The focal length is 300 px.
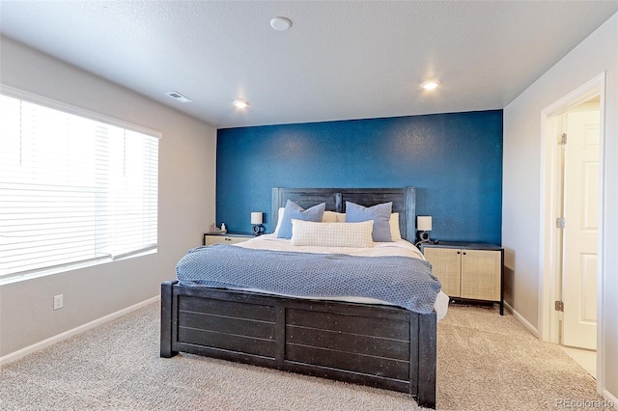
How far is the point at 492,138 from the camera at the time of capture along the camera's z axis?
12.4 ft

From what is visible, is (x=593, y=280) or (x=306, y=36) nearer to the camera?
(x=306, y=36)

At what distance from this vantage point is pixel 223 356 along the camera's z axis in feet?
7.17

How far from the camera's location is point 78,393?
188 centimetres

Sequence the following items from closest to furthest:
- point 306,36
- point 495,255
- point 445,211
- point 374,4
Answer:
1. point 374,4
2. point 306,36
3. point 495,255
4. point 445,211

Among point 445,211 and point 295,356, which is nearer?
point 295,356

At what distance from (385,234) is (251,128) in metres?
2.68

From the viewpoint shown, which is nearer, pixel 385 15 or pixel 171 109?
pixel 385 15

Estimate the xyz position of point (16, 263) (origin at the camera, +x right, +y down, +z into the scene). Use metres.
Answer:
(-2.24, 0.45, 2.33)

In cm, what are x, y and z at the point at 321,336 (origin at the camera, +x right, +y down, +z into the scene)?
(8, 85, 198)

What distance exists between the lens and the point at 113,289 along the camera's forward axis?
3113 millimetres

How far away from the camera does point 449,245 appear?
358 cm

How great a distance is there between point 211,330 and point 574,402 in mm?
2356

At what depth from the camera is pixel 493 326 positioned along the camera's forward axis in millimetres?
2994

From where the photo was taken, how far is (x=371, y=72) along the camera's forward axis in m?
2.70

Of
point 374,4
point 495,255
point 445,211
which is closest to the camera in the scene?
point 374,4

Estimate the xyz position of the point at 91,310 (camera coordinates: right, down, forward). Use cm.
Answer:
(-207, 100, 288)

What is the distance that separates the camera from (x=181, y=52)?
7.74 feet

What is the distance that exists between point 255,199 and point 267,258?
2601 millimetres

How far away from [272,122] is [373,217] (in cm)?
210

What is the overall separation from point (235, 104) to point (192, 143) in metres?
1.08

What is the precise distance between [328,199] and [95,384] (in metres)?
3.08

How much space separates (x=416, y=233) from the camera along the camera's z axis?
400cm
